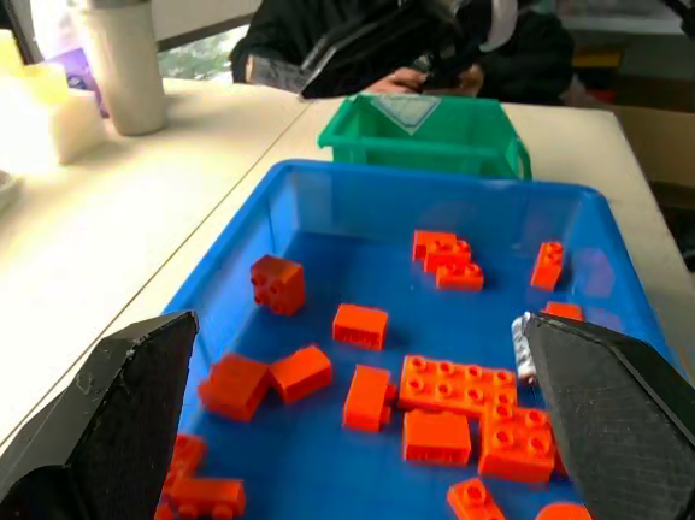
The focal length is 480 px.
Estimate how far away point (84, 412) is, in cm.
6.0
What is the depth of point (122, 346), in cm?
7.1
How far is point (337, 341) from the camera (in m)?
0.28
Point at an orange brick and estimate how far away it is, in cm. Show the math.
Location: (436, 438)
Opposite edges: (403, 435), (469, 441)
Apparent size = √((469 - 403)² + (441 - 435)²) = 66 px
Physical size ≈ 3.0 cm
Depth = focal length × physical size / apparent size = 480 × 3.0 / 66 = 21.8 cm
